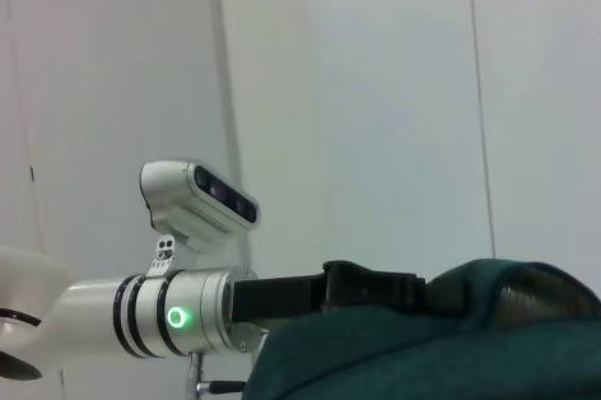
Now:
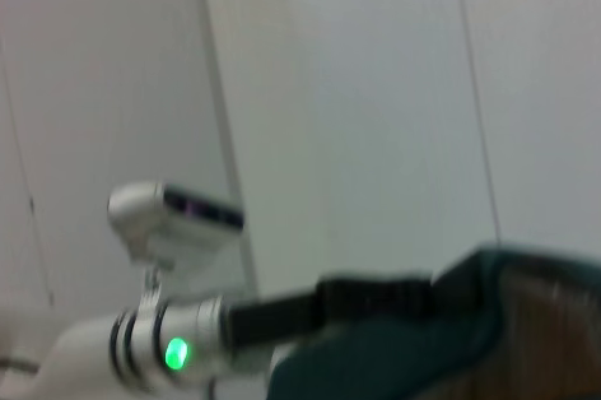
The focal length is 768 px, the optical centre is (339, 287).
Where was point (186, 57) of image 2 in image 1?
[197, 42]
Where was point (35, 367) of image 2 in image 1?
[36, 320]
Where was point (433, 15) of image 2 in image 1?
[444, 15]
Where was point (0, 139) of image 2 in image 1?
[8, 108]
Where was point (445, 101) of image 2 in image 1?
[449, 99]
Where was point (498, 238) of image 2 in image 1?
[491, 236]
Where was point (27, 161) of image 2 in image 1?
[33, 132]
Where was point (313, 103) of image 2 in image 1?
[320, 95]
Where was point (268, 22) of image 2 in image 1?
[281, 12]
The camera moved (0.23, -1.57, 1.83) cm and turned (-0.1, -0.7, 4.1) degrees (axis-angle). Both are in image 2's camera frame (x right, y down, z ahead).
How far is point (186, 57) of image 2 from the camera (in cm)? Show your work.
Match in image 1: (197, 42)
Lens distortion: small
Corrected for the turn = (197, 42) rotated by (0.1, 0.7, -4.1) degrees = (189, 52)
Disparity in y = 52 − 57 = -5 px, too small to triangulate
Depth by eye ≈ 132.6 cm
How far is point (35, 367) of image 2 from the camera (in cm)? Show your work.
Match in image 1: (36, 320)
Lens distortion: small
Corrected for the turn = (36, 320) rotated by (0.1, 0.7, -4.1) degrees = (50, 340)
Disparity in y = 340 − 367 = -27 px
Pixels from centre = 340 − 287 = 53 px
Depth = (focal length × move down − pixels from centre × move ahead) / disparity = (768 × (-1.57) − 53 × 1.83) / (-27) = (-1205.76 − 96.99) / (-27) = -1302.75 / (-27) = 48.2 cm
